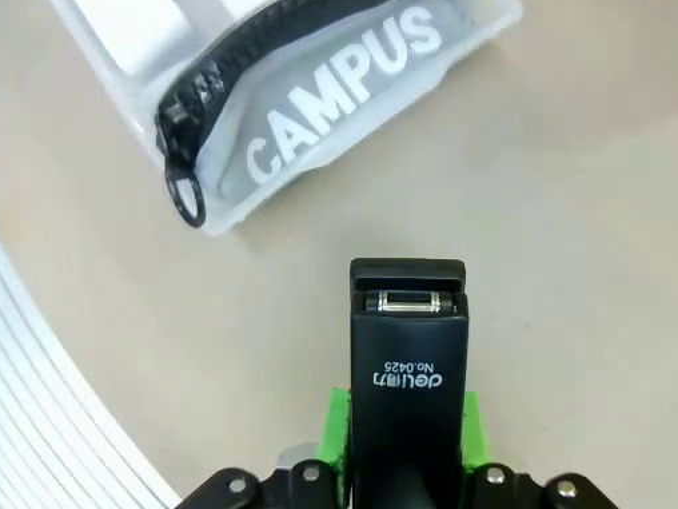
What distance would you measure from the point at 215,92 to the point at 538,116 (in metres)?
0.223

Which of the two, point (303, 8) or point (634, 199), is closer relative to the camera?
point (303, 8)

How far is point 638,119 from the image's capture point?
12.31 inches

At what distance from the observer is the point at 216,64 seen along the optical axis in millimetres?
222

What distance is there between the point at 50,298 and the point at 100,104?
15.8 centimetres

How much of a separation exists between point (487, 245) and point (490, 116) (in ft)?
0.297

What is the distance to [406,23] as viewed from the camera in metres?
0.272

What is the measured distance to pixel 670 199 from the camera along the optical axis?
31.4cm

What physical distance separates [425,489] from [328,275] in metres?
0.226

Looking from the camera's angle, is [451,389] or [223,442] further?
[223,442]

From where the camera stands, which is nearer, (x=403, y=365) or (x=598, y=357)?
(x=403, y=365)

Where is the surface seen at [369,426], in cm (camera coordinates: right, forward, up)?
(0.7, 11.1, -4.1)

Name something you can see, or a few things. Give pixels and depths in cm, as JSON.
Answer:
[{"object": "black stapler", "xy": [409, 398], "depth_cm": 11.0}]

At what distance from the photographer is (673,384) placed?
1.048 ft

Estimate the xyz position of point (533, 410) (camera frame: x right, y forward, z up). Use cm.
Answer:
(14.3, 32.7, -11.6)

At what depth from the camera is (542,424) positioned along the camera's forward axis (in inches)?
12.86

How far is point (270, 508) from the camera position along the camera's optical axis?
0.096 meters

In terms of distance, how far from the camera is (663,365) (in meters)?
0.319
